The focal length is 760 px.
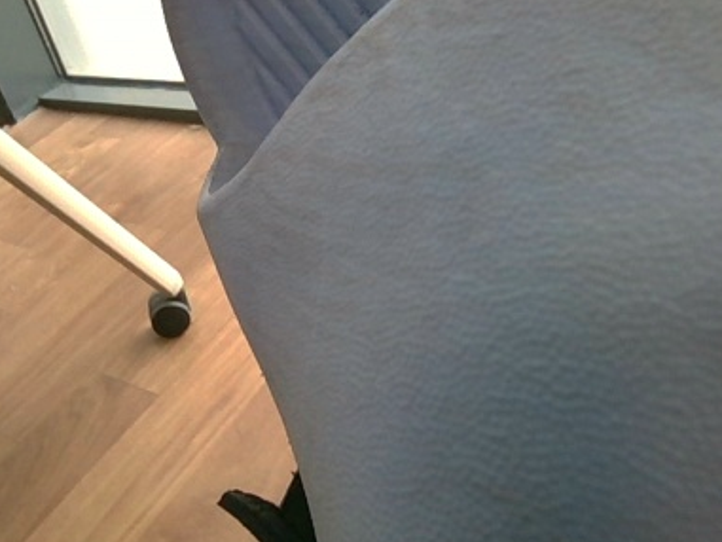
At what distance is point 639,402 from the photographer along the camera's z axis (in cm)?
7.9

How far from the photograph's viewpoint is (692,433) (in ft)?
0.26

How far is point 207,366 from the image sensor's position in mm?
970

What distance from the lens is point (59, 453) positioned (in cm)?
88.0

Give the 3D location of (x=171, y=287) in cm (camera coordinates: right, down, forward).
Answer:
(-23.9, 2.0, 93.4)

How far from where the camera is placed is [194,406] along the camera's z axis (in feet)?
2.99

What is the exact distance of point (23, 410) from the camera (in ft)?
3.13

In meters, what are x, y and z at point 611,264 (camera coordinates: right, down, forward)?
(0.025, -0.001, 0.080)

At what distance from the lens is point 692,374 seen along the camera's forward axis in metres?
0.08

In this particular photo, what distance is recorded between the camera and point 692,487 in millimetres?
78

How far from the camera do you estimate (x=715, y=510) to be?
7.8 centimetres
